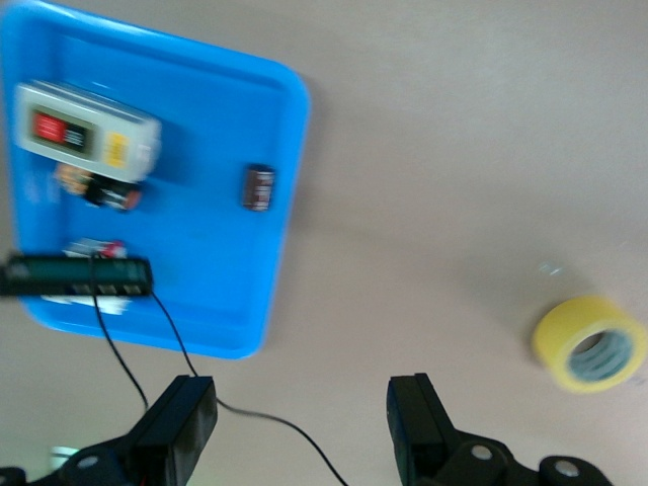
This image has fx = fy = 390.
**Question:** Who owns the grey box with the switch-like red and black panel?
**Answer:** I can't tell from the photo who owns it.

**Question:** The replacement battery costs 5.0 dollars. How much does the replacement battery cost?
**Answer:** The replacement battery costs 5.0 dollars.

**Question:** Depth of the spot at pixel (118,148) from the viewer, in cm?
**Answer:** 34.1 cm.

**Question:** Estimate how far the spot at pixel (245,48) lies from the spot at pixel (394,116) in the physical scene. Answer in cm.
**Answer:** 15.3 cm.

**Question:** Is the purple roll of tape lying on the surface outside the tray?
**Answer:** There is a roll of tape outside the tray, but it's yellow rather than purple.

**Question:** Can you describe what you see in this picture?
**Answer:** Below me is a pale surface with a blue tray holding a grey box and a few small items, a roll of yellow tape to the right, a dark device with thin black wires at the left, and my black gripper fingers at the bottom.

